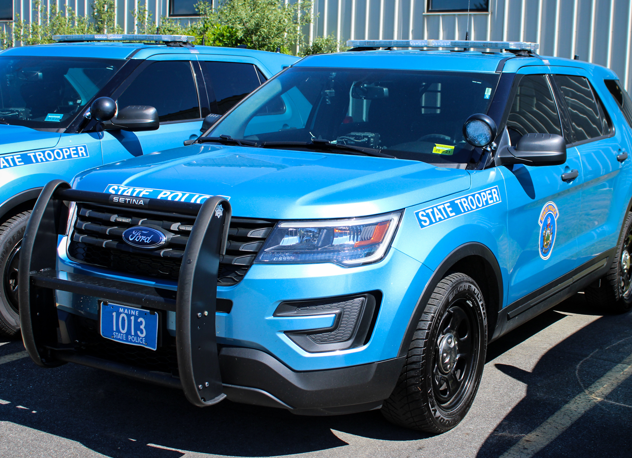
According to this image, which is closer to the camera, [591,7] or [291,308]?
[291,308]

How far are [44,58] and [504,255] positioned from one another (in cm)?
410

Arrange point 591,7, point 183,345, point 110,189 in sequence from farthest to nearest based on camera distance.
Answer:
point 591,7
point 110,189
point 183,345

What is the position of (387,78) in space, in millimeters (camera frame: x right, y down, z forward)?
(429, -902, 4284)

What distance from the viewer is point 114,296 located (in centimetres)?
299

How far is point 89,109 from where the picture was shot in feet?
17.2

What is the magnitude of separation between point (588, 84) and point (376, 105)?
1964 millimetres

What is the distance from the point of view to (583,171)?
4.60 m

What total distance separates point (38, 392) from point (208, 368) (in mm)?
1562

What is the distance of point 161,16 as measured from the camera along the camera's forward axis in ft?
51.8

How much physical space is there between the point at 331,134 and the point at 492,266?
1.24m

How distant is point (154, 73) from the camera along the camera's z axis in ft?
19.0

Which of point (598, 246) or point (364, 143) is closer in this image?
point (364, 143)

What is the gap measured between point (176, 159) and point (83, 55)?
256 cm

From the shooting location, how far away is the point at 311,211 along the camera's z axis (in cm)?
295

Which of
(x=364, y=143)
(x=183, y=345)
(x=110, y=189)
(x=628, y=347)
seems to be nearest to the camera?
(x=183, y=345)

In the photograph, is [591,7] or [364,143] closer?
[364,143]

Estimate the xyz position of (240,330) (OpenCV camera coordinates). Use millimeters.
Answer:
(-309, 414, 2920)

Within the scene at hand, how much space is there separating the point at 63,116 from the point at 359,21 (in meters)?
9.28

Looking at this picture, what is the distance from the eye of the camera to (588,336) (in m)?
5.11

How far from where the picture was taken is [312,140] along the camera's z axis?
4.12m

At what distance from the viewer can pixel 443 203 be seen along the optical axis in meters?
3.36

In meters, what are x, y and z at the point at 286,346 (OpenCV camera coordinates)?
(-0.12, 0.47, 2.89)
